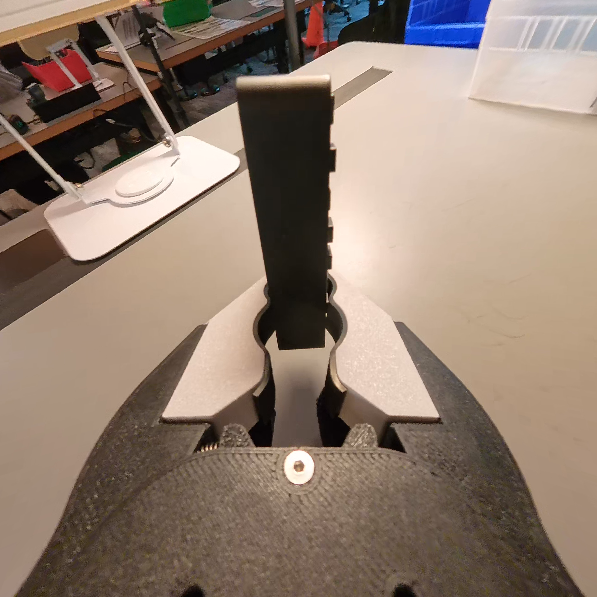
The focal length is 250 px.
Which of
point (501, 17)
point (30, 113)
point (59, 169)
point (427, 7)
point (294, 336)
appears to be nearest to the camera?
point (294, 336)

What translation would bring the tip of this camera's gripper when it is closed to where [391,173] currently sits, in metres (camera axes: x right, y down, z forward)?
(0.103, -0.124, 0.128)

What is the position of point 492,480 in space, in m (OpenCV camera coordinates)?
(0.040, 0.038, 0.052)

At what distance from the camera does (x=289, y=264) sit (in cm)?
9.3

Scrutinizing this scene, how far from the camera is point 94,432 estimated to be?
6.62 inches

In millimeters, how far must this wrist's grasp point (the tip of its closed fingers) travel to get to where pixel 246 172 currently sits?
233

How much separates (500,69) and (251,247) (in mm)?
378

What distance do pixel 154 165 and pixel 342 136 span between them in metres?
0.26

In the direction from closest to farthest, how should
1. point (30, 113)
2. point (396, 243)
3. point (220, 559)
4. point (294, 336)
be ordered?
point (220, 559), point (294, 336), point (396, 243), point (30, 113)

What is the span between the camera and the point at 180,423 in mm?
63

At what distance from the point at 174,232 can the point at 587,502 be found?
14.15 inches

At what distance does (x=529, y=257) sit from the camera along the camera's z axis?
0.651 ft

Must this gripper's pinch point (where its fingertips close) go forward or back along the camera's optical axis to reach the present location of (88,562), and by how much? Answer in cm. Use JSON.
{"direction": "back", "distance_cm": 11.3}

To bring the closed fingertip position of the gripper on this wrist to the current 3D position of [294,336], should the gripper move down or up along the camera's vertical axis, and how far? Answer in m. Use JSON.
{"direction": "down", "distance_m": 0.034}

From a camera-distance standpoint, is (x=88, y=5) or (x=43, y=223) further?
(x=43, y=223)

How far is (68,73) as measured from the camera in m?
1.11

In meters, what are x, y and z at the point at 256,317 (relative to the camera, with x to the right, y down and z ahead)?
(-0.016, 0.008, 0.098)

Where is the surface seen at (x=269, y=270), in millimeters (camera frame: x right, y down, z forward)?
(-11, -11, 95)

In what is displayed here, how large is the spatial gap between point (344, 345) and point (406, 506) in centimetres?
4.5

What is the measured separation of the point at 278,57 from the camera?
1894 millimetres

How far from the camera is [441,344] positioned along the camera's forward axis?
0.561 ft

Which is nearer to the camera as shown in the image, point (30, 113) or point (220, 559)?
point (220, 559)

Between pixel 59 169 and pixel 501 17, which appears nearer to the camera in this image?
pixel 501 17

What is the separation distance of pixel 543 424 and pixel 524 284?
99mm

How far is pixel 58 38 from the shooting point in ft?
3.55

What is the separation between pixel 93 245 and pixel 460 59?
0.62 metres

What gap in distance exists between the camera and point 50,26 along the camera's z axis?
0.777ft
